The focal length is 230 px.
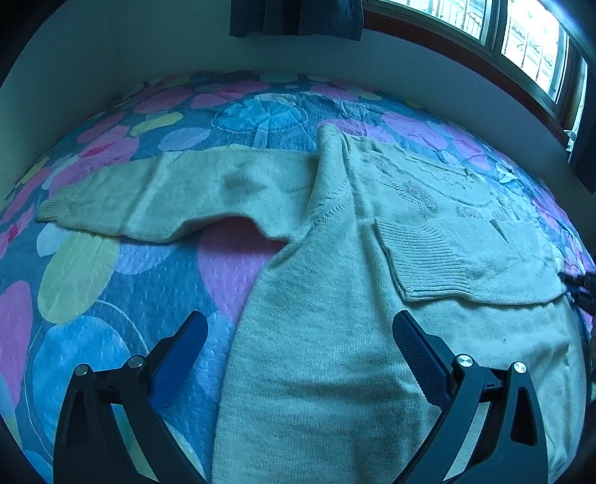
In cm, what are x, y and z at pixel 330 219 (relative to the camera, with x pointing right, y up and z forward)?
(2.4, 2.3, 17.2)

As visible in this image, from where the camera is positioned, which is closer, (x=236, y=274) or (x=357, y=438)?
(x=357, y=438)

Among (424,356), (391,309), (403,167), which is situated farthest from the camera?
(403,167)

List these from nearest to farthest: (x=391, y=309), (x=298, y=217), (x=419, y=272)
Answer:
(x=391, y=309) → (x=419, y=272) → (x=298, y=217)

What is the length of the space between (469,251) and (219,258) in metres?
0.237

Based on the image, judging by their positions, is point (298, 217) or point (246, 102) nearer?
point (298, 217)

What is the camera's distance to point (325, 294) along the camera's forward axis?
145mm

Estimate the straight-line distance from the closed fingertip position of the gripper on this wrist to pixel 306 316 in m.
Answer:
0.007

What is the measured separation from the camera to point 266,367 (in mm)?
108

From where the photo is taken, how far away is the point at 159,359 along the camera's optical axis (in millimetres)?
66

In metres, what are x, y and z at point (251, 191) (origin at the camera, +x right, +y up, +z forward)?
(-0.041, 0.052, 0.193)

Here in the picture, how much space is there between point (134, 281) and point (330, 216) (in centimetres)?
15.7

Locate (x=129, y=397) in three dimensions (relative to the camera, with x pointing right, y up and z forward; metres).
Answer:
(-0.051, -0.044, 0.043)

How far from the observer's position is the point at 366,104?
43.5cm

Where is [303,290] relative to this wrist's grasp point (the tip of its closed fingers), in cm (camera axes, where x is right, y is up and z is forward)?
(0.3, 0.9, 1.1)

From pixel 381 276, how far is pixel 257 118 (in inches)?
12.58

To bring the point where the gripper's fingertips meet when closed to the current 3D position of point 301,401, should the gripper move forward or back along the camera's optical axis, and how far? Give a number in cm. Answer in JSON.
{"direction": "back", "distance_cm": 3.3}

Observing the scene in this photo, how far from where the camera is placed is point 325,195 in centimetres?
18.7

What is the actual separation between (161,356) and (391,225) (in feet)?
0.632

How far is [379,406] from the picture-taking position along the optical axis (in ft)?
0.304

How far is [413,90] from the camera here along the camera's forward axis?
53.1cm

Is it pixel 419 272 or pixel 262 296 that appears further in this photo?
pixel 419 272

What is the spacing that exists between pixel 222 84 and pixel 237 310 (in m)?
0.595

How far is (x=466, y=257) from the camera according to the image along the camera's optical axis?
185 millimetres

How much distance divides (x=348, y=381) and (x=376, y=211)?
0.500 feet

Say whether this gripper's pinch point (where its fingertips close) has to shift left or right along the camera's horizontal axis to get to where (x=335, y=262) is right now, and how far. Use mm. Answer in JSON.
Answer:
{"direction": "right", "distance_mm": 26}

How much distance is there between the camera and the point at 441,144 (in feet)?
1.229
